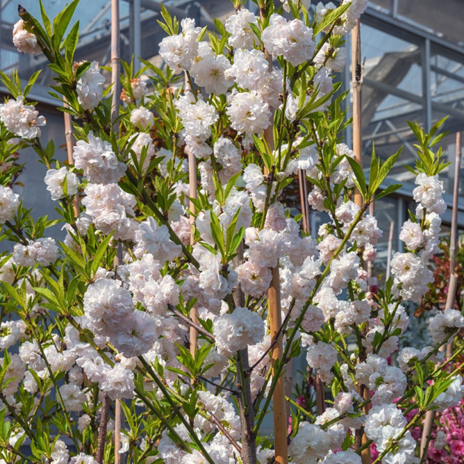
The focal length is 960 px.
To pick up the cluster of white flowers @ <420, 240>, how wide is it across? Answer: About 1.5 inches across.
Next: the cluster of white flowers @ <420, 240> or the white blossom @ <98, 160>, which is closer to the camera? Answer: The white blossom.
Which is the more distant of the vertical plant stake @ <451, 290> and the thin brown twig @ <273, 338>? Answer: The vertical plant stake, I'd say.
From this photo, how wide is the vertical plant stake @ <451, 290>? Answer: Close to 0.4 inches.
The white blossom @ <98, 160> less wide than 3 inches? Yes or no? Answer: yes
